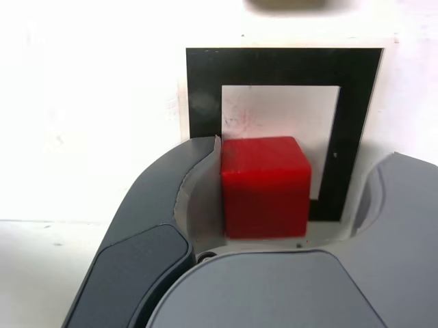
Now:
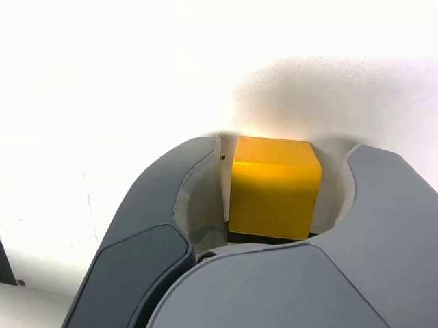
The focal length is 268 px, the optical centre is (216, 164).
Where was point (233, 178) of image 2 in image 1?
moved
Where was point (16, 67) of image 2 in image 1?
out of view
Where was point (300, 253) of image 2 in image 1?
on the gripper
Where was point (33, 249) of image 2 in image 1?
out of view
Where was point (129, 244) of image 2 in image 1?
on the gripper
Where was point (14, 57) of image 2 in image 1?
out of view
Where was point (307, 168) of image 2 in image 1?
moved
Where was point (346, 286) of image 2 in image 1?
on the gripper
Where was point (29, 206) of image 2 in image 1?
out of view
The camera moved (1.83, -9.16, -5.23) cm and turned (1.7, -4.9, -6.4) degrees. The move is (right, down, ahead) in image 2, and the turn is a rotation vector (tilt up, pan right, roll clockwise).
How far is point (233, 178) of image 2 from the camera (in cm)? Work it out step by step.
In image 1: it moved, so can't triangulate
Depth ≈ 12.0 cm
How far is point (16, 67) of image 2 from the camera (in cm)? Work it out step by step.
In image 1: out of view, so can't triangulate
Depth ≈ 16.3 cm
